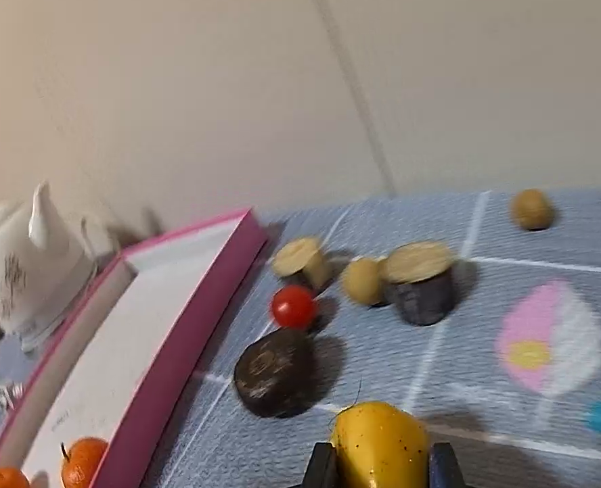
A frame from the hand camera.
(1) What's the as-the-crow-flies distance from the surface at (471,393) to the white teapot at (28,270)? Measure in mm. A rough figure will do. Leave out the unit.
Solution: 464
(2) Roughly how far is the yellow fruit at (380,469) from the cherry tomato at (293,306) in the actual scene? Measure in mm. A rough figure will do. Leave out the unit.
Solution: 130
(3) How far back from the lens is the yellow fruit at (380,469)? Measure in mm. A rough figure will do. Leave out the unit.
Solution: 96
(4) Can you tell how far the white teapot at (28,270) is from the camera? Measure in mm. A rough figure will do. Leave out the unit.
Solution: 407
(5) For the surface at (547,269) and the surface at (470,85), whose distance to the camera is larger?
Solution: surface at (470,85)
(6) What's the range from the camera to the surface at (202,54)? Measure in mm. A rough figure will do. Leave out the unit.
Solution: 326
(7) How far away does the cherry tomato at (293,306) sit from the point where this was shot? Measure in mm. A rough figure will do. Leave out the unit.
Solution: 222
